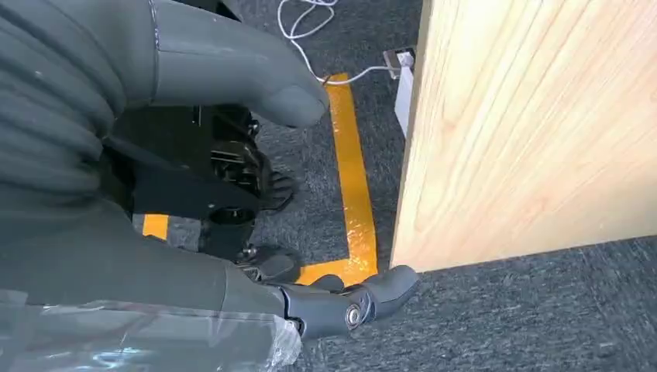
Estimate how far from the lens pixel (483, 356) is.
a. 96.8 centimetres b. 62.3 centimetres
b. 62.3 centimetres

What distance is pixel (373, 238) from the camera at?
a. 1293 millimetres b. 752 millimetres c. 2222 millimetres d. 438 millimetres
b. 752 millimetres

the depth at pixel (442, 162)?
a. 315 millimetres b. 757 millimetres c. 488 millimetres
a. 315 millimetres

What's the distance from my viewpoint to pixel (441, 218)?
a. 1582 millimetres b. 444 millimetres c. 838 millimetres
b. 444 millimetres

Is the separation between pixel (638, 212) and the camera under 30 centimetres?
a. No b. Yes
a. No

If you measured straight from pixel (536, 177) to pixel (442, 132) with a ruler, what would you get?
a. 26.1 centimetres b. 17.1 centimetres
b. 17.1 centimetres

